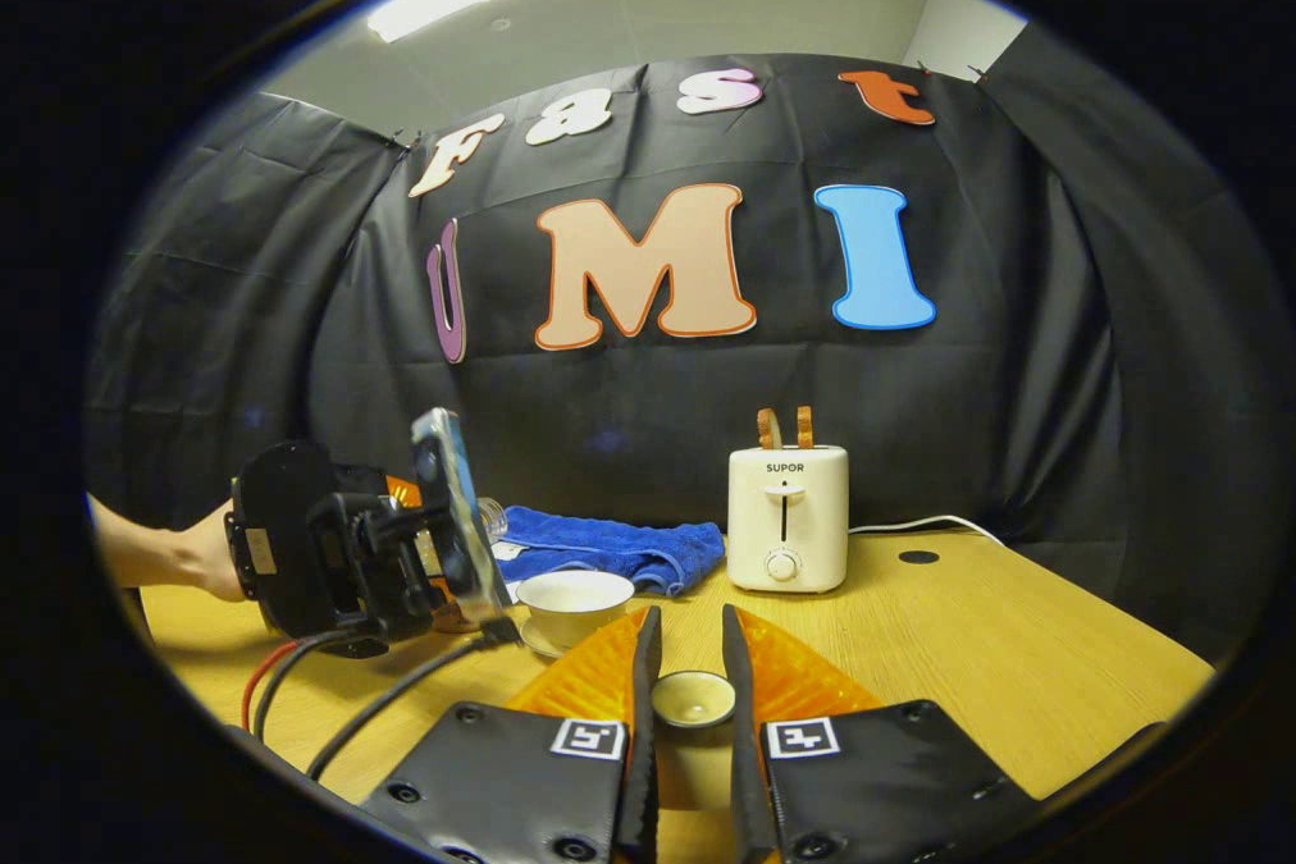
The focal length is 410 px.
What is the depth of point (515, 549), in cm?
47.1
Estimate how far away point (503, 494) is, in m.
0.749
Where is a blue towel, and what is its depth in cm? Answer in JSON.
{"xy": [664, 558], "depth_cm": 43.5}
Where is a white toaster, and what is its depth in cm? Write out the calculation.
Pixel: (789, 481)
Edge pixels: (728, 518), (847, 518)
Span in the image = 847 - 728 = 119 px
Real span ~ 12.3 cm
Depth = focal length * real span / span in the image = 410 * 12.3 / 119 = 42.4 cm
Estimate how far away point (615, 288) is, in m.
0.627
